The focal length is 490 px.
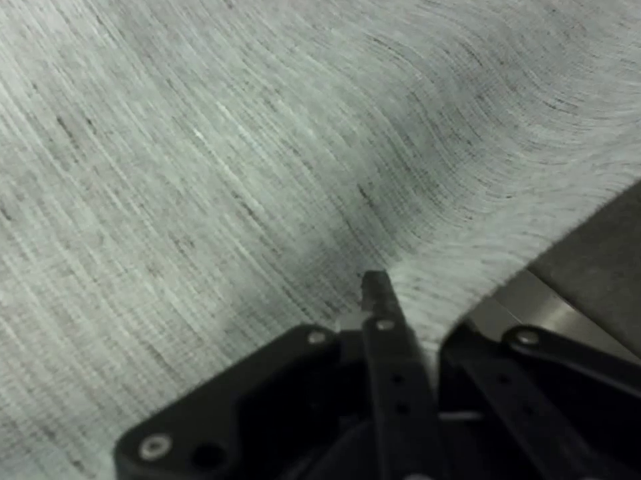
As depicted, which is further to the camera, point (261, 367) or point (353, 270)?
point (353, 270)

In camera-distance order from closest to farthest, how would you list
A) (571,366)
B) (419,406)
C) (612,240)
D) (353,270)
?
(419,406), (571,366), (353,270), (612,240)

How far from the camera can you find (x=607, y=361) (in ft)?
0.376

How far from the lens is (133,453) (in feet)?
0.271

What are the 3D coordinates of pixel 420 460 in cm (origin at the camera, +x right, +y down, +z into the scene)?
(1.5, 3.3, 7.5)

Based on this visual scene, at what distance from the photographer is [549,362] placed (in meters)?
0.114

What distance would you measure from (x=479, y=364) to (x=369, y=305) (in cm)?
4.6

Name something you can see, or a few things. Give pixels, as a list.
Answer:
- fabric (166, 167)

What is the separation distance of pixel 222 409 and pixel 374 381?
3.0 centimetres

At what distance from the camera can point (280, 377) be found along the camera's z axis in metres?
0.105

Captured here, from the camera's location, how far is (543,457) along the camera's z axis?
0.077 m

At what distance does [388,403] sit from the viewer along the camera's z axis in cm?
9.1

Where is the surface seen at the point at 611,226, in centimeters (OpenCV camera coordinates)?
(94.7, -4.5, 165.2)

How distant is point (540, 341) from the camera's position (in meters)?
0.121

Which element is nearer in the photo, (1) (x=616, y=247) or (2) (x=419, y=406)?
(2) (x=419, y=406)

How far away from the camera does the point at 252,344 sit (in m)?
0.186

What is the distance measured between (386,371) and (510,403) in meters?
0.023
